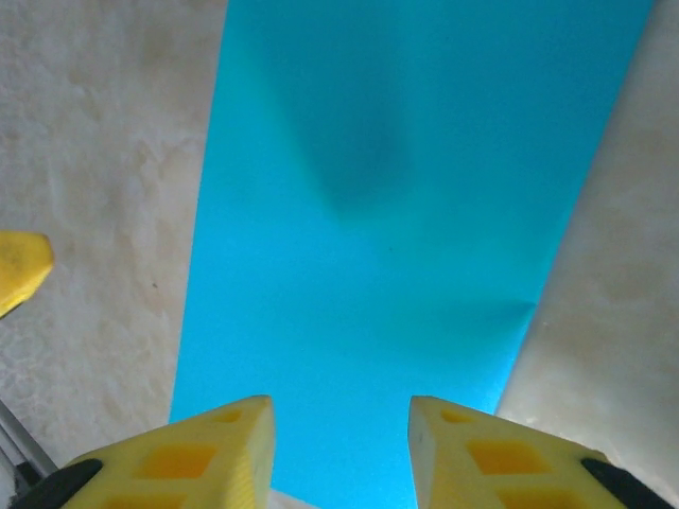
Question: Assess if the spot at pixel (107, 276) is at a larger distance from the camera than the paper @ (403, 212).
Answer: yes

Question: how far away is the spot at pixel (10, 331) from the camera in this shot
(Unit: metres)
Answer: Roughly 0.394 metres.

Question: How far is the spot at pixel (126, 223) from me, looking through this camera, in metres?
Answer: Roughly 0.237 metres from the viewpoint.

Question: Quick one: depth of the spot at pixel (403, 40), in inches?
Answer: 4.4 inches from the camera.

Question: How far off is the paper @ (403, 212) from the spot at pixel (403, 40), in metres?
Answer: About 0.047 metres, straight-line.

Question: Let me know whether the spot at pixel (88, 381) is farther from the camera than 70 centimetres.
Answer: no

